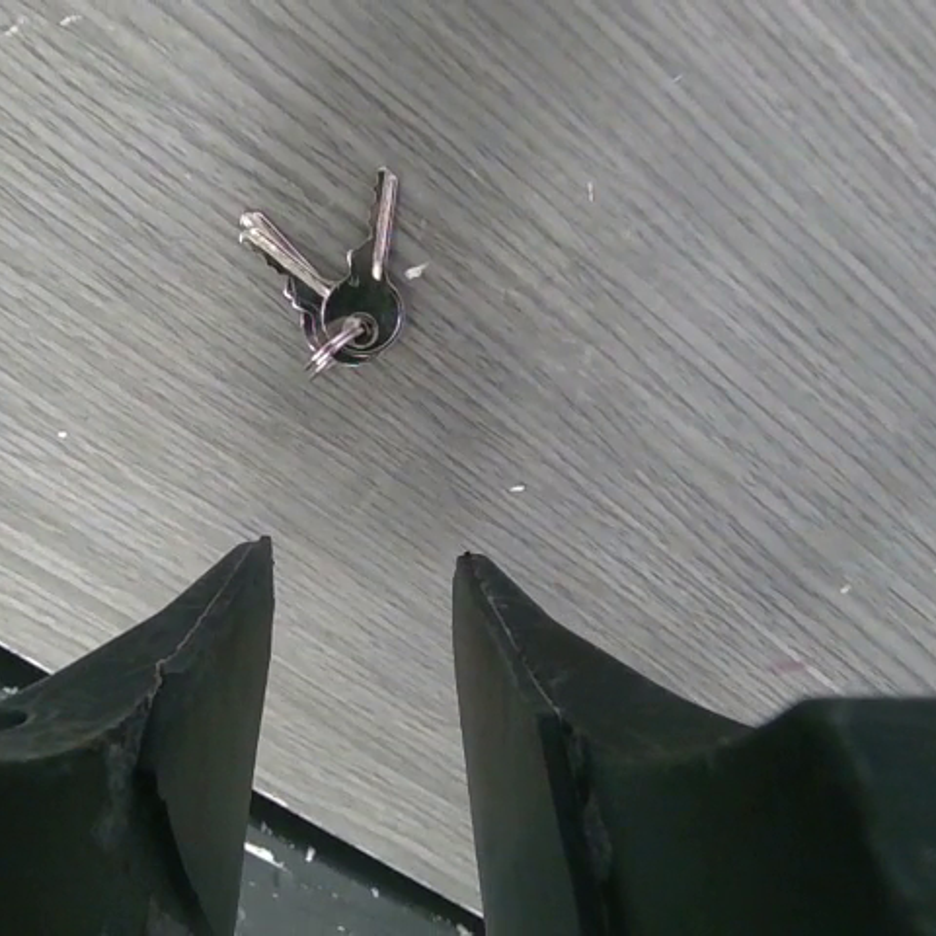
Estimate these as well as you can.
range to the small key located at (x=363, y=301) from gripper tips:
5 centimetres
